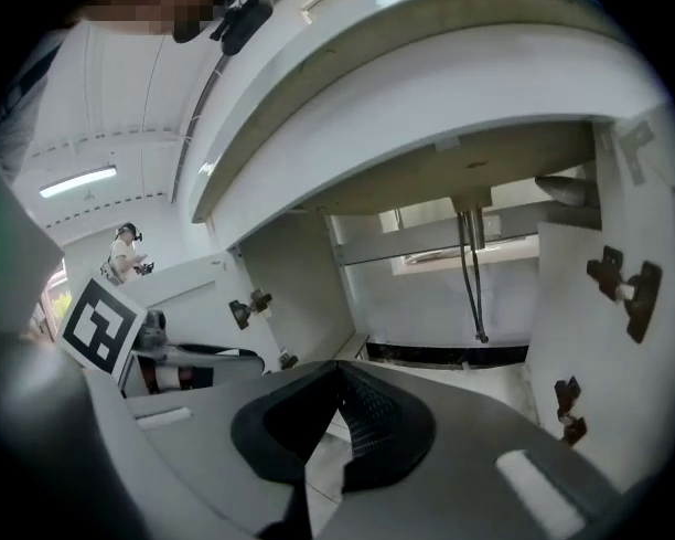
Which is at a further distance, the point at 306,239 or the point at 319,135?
the point at 306,239

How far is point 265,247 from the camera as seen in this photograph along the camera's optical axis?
408mm

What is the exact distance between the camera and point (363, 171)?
0.488 feet

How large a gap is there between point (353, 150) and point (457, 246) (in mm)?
458

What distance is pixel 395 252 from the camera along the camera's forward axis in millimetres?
543

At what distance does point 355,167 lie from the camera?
0.127m

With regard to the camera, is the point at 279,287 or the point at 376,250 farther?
the point at 376,250

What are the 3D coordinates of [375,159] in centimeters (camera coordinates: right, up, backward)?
(3.0, 8.8, -11.8)

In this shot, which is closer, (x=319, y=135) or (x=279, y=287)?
(x=319, y=135)

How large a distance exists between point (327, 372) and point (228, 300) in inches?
11.73

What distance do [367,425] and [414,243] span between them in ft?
1.689

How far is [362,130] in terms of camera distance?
108mm

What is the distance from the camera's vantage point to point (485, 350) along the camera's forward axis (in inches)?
18.56

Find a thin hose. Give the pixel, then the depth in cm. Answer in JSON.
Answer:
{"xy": [478, 282], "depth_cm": 38.0}

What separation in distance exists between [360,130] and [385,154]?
28 millimetres

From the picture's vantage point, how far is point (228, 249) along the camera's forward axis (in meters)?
0.304

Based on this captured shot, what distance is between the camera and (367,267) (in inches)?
25.70

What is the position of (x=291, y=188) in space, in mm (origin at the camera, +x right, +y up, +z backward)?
(-48, 86, -163)
